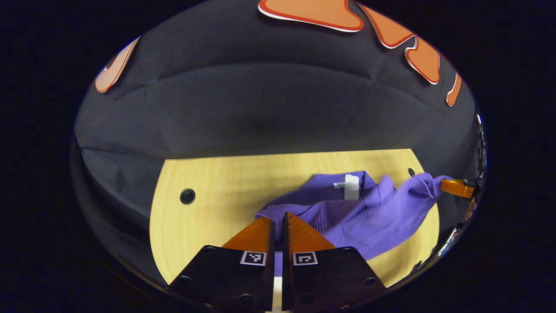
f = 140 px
**Question:** Could you estimate how far the spot at 310,233 is from the camera? Roughly is fine. Don't use digits.
**Answer:** Ten centimetres

**Question:** the spot at 263,229 or the spot at 363,233 nearer to camera
**Answer:** The spot at 263,229

**Question:** distance camera the spot at 250,230
Roughly is fine. Don't use digits.
**Answer:** Ten centimetres

**Question:** Depth of the spot at 363,212 from the viewer? Roughly is fine. Don't use digits.
**Answer:** Nineteen centimetres

**Question:** What's the depth to the spot at 236,247? Roughly is fine. Don't use digits.
**Answer:** Eight centimetres

**Question:** Is the spot at 271,242 more than 20 centimetres from where the picture was taken?
**Answer:** Nope

